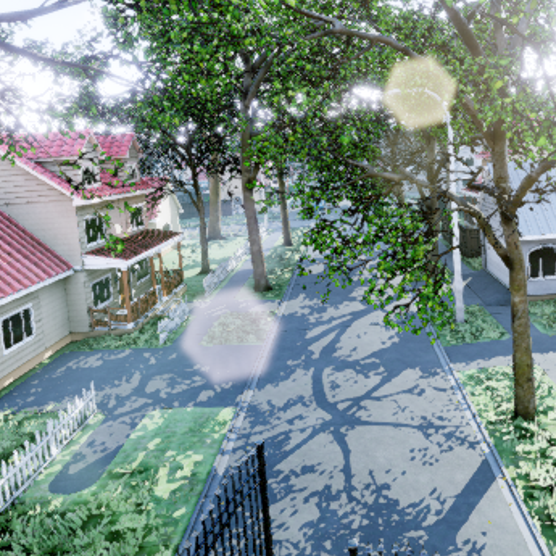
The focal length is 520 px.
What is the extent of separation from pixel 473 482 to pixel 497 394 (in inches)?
174

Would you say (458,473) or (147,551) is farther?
(458,473)

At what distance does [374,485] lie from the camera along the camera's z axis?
12.7 meters

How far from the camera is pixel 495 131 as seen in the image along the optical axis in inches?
478

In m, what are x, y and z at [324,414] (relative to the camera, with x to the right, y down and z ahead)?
(1.50, 3.96, 16.20)

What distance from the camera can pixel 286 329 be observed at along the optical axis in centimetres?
2419

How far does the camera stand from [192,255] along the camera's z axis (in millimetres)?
45175

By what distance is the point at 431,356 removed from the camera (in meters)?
19.3

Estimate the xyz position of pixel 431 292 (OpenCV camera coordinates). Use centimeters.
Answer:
(351, 29, 1157)

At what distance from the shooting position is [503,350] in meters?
18.8

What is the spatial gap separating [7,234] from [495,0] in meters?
20.9

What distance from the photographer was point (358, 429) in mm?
15151

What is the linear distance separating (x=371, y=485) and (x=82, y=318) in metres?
16.7

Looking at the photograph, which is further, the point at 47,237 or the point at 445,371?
the point at 47,237

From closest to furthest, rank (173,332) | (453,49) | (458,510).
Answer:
1. (458,510)
2. (453,49)
3. (173,332)

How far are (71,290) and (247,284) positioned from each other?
10958mm

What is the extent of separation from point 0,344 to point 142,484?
31.9 ft

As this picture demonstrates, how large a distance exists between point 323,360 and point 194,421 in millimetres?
5549

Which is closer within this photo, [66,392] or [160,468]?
[160,468]

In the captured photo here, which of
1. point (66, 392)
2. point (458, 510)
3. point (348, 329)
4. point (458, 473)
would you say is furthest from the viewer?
point (348, 329)

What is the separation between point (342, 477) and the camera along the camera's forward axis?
13.2m

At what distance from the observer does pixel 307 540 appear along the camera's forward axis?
11405mm

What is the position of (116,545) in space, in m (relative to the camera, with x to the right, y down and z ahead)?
(-3.18, 5.32, 12.06)
